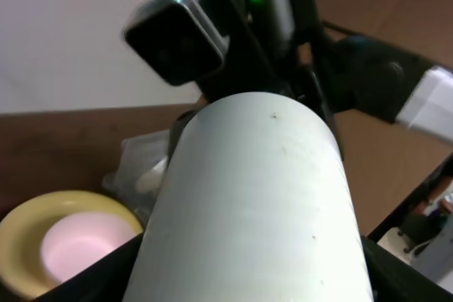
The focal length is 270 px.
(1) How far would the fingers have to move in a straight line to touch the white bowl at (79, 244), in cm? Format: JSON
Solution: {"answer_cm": 40.6}
